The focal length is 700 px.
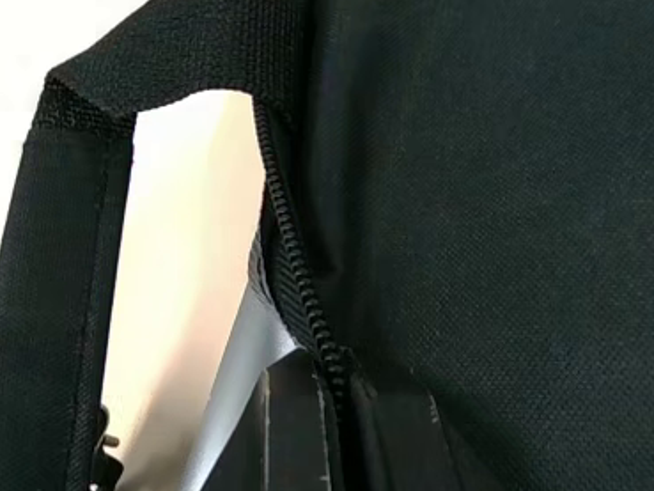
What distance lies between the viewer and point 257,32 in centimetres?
11.9

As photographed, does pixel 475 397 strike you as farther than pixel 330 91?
No

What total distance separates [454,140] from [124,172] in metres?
0.057

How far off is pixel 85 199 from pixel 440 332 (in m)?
0.061

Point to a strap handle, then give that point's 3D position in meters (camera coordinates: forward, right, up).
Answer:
(55,328), at (0.100, -0.040, -0.012)

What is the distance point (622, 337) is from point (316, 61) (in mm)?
76

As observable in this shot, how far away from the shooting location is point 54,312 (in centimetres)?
10.1

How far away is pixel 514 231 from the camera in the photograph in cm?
11.0

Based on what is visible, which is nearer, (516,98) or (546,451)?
(546,451)

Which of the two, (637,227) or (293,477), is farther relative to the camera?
(637,227)

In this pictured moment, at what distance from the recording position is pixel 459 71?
13.2cm

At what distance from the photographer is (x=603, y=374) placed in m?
0.095

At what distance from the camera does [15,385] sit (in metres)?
0.093

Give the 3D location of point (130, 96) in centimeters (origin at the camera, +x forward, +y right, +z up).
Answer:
(12.0, -3.4, 2.6)

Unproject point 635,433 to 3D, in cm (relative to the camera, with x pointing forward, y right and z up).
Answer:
(9.0, 4.0, -2.4)

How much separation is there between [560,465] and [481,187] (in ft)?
0.153

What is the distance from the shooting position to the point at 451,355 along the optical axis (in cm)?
10.1

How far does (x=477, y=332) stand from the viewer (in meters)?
0.103
